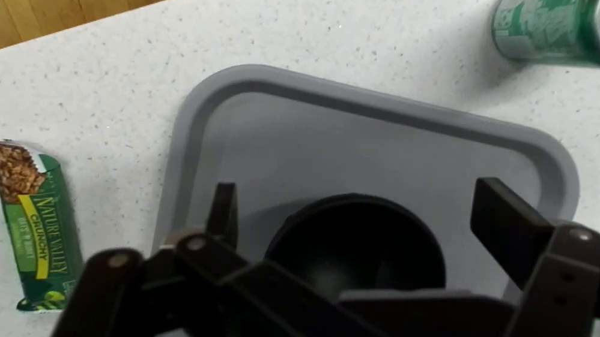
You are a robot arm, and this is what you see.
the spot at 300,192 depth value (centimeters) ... 33.6
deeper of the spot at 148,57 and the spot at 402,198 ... spot at 402,198
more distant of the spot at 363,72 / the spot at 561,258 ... spot at 363,72
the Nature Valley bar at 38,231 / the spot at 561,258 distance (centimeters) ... 31.5
